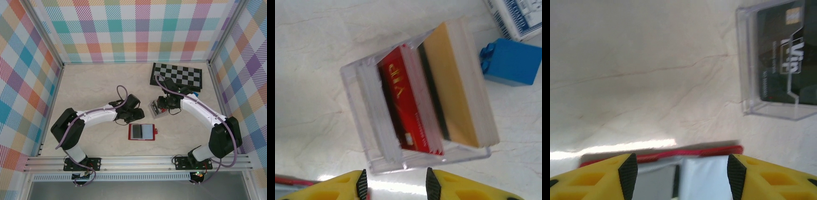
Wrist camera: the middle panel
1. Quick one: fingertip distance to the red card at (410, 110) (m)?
It measures 0.062 m.
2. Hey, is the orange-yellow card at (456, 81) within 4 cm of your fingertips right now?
no
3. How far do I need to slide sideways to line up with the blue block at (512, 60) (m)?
0.099 m right.
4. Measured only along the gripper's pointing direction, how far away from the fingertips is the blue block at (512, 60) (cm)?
Looks like 9.0 cm.
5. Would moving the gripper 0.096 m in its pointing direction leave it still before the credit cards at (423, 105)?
no
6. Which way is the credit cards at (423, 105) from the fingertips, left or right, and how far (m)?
Looks like 0.021 m right.
